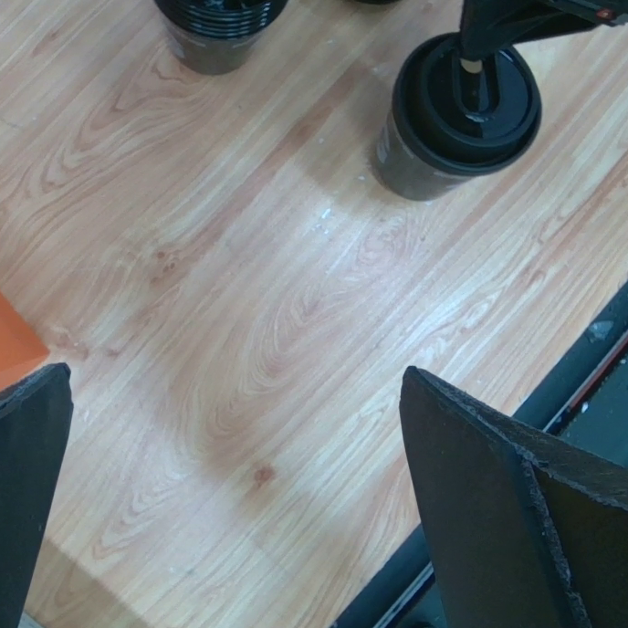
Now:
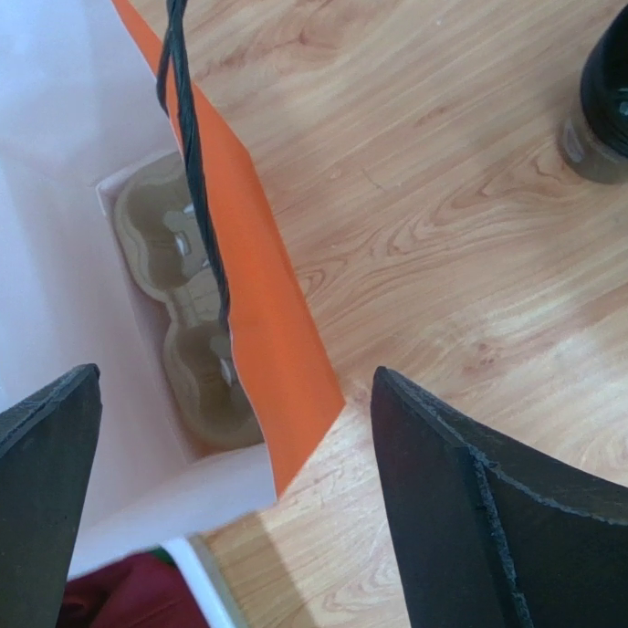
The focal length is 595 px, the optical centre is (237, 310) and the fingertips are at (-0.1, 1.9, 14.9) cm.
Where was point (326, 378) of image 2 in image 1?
[12, 333]
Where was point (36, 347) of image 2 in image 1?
out of view
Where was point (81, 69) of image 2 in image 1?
out of view
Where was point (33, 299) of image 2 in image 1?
out of view
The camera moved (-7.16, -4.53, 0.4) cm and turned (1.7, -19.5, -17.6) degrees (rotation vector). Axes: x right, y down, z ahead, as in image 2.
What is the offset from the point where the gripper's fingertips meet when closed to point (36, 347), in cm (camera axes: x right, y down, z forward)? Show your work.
Same point in image 1: out of view, so can't triangulate
Estimated depth: about 30.3 cm
Right of the camera = (x - centre x) * depth / focal length = (36 - 237) * 30.3 / 595 = -10.2 cm
Down from the camera = (y - centre y) * depth / focal length = (347 - 310) * 30.3 / 595 = 1.9 cm
Offset = (right, down, depth) - fingertips = (-10.2, 1.9, 30.3) - (-0.1, 1.9, 14.9) = (-10.1, 0.0, 15.4) cm
Between the fingers? no
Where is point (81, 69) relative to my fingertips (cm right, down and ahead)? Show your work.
Same point in image 1: out of view, so can't triangulate
Estimated depth: about 31.1 cm
Right of the camera = (x - centre x) * depth / focal length = (81 - 237) * 31.1 / 595 = -8.2 cm
Down from the camera = (y - centre y) * depth / focal length = (69 - 310) * 31.1 / 595 = -12.6 cm
Offset = (right, down, depth) - fingertips = (-8.2, -12.6, 31.1) - (-0.1, 1.9, 14.9) = (-8.1, -14.5, 16.2) cm
Between the fingers? no
